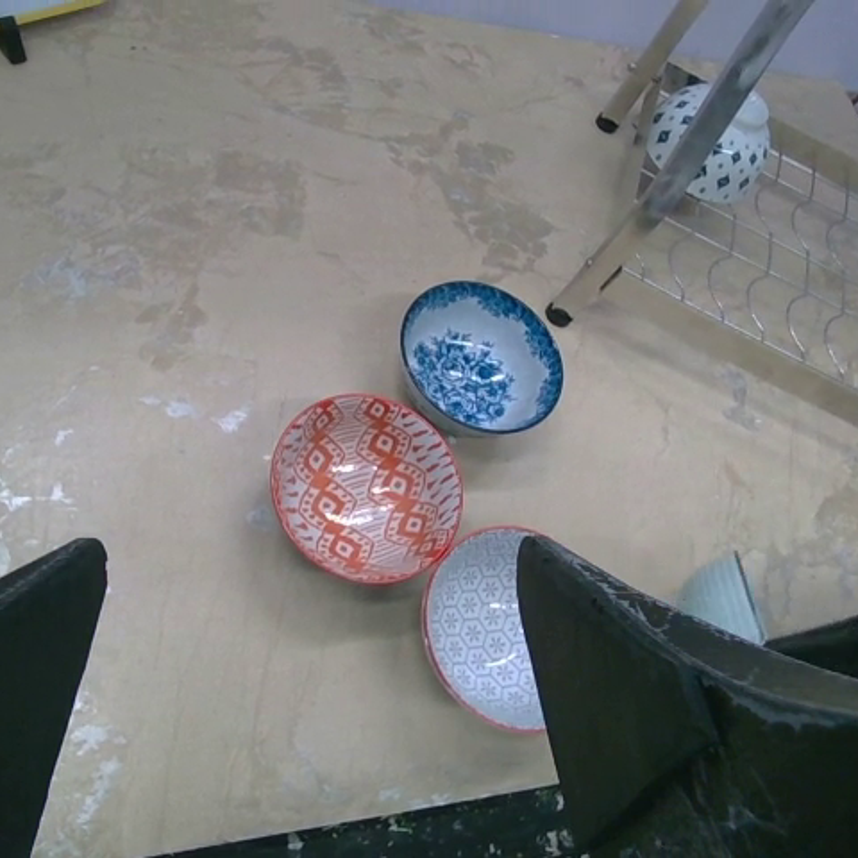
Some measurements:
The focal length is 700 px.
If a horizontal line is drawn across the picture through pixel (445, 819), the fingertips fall above it.
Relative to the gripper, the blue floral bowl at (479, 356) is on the right.
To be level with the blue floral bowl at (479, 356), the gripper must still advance 31.3 centimeters.
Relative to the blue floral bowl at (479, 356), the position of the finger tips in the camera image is lower.
